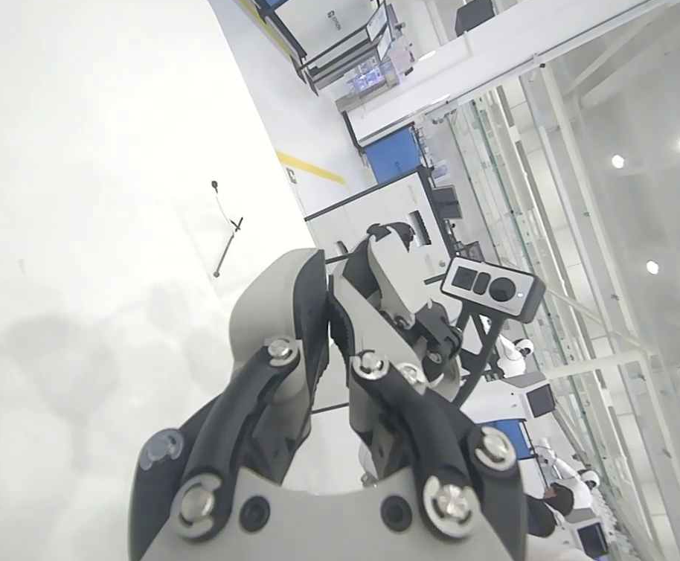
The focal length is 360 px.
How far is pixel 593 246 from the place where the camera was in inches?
162.65

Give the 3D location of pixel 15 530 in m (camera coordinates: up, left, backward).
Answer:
(-0.102, 0.133, -0.130)

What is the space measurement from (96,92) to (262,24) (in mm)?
2889

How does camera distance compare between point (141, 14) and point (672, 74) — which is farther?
point (672, 74)

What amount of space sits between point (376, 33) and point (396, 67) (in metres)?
0.62

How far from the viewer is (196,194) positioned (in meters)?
0.32

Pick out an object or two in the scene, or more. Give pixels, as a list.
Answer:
- loose zip tie (235, 225)

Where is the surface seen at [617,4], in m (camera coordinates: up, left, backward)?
(2.063, -2.061, -2.480)

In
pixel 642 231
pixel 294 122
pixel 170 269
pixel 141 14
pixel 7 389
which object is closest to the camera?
pixel 7 389

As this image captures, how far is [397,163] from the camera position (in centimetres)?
448.3

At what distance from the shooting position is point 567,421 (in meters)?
4.62

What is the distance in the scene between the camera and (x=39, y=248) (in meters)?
0.18

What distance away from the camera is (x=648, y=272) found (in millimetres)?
3746

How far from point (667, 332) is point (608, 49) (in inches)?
118.25

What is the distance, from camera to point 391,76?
361.2 centimetres

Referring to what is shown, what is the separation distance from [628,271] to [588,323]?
33.92 inches

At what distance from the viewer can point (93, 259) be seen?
0.20m
